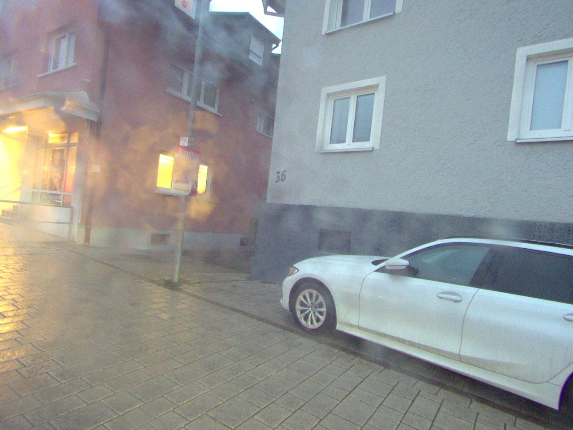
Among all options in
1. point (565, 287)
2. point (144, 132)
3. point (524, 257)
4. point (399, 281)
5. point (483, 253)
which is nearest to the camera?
point (565, 287)

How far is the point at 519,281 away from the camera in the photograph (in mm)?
3075

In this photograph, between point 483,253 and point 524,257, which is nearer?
point 524,257

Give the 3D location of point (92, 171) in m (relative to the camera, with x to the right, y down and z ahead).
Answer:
(-5.28, -1.15, 9.63)

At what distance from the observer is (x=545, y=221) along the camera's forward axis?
4.75m

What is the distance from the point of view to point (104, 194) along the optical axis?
1005 centimetres

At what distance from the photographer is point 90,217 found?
9.67 meters

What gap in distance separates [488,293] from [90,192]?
984 cm

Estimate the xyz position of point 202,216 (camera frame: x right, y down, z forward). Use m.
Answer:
(-3.14, 0.06, 13.16)

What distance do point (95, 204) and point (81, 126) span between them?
6.79 ft

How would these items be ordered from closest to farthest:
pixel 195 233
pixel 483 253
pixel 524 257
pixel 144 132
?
pixel 524 257
pixel 483 253
pixel 144 132
pixel 195 233

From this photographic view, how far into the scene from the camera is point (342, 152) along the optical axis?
6.85 m

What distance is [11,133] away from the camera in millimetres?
12211

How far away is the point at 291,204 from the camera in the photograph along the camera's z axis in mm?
7521

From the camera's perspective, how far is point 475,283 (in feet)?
10.9

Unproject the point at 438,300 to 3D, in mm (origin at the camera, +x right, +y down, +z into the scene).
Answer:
(1462, 793, 3394)

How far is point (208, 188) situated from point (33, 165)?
219 inches

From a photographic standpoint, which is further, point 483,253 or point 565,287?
point 483,253

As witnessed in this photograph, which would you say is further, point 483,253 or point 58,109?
point 58,109

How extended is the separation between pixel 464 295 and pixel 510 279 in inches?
15.6

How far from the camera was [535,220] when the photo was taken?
15.8 feet

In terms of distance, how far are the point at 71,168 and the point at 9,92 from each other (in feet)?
18.8

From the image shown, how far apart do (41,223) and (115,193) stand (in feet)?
8.68
